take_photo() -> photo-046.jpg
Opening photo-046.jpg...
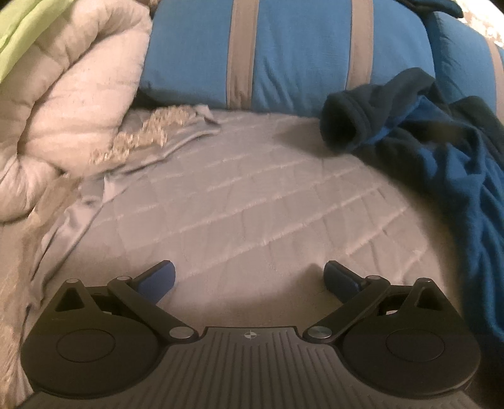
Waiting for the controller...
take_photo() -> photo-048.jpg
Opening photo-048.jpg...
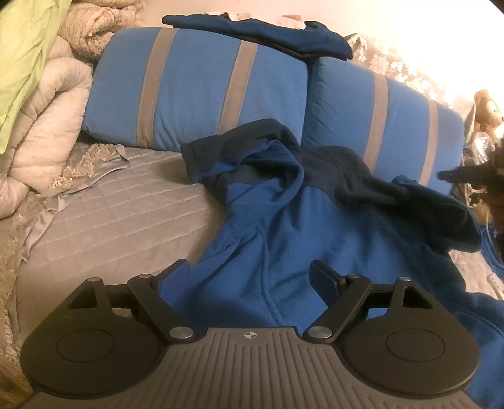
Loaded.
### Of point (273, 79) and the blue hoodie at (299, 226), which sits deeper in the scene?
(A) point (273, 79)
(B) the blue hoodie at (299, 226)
A

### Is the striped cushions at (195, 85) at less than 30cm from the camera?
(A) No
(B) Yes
A

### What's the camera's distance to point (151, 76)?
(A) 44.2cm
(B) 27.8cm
A

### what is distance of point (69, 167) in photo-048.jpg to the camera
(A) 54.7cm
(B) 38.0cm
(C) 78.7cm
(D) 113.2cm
B

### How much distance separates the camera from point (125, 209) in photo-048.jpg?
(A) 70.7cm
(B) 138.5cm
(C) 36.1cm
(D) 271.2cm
C

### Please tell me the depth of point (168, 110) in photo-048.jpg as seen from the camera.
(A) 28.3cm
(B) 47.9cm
B

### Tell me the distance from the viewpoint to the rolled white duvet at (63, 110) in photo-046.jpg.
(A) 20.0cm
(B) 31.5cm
A

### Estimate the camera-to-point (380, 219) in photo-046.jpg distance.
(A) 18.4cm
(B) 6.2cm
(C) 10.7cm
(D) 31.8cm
A

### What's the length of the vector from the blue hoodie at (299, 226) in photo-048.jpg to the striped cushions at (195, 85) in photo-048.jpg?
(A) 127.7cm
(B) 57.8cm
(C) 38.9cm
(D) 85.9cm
C

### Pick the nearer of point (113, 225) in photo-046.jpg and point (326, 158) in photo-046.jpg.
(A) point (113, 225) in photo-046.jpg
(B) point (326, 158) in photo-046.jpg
A

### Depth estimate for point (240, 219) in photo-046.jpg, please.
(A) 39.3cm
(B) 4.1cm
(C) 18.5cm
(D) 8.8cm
C

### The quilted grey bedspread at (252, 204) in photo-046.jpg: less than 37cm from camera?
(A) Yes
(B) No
A

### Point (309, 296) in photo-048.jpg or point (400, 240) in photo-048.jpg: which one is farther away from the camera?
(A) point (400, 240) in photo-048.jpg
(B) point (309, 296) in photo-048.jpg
A

